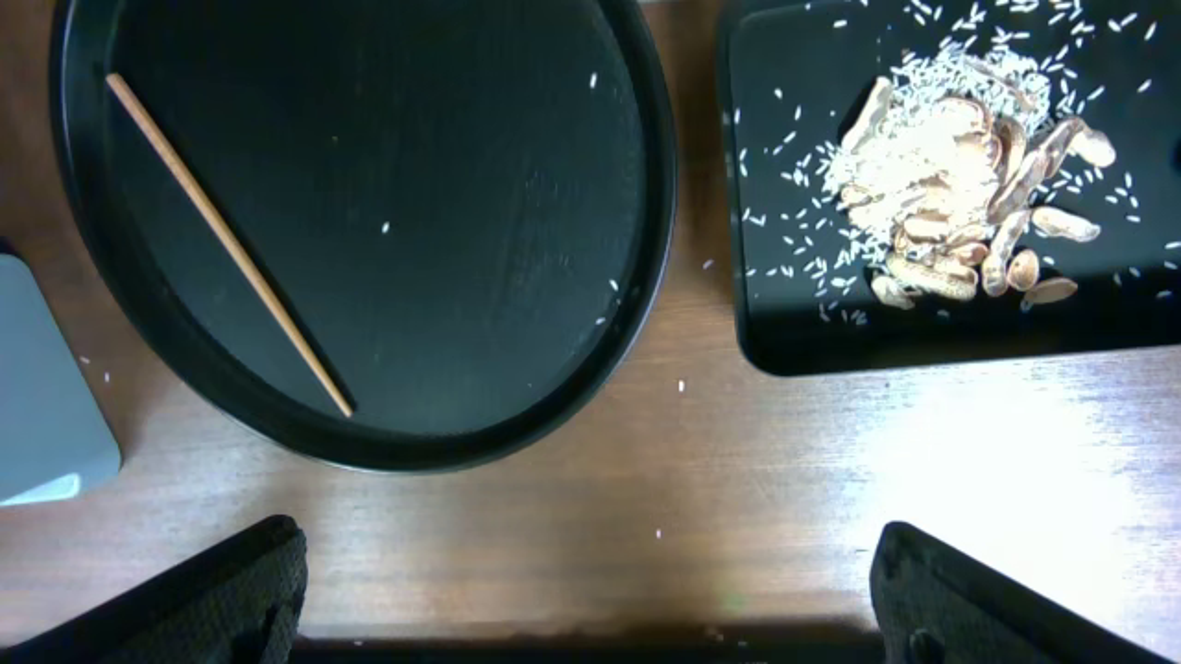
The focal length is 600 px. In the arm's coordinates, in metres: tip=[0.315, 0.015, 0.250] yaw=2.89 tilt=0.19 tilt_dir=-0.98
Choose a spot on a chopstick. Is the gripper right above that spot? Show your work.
Chopstick: at (130, 100)
Going straight down, the gripper lands at: (652, 263)
Offset right in the picture ≈ -0.312 m
Offset up in the picture ≈ 0.087 m
Picture right, in the arm's axes = (cos(yaw), sin(yaw)) = (cos(2.89), sin(2.89)) = (-0.969, 0.249)
Picture up, in the arm's axes = (-sin(yaw), cos(yaw)) = (-0.249, -0.969)
Move = offset right × picture right + offset up × picture up = -0.312 × (-0.969, 0.249) + 0.087 × (-0.249, -0.969) = (0.281, -0.162) m
Target = tip + move = (0.315, 0.015) + (0.281, -0.162) = (0.596, -0.147) m
Distance to move = √(0.281² + (-0.162)²) = 0.324 m
Lined up (within 0.02 m)? 0.324 ≥ 0.02, so no
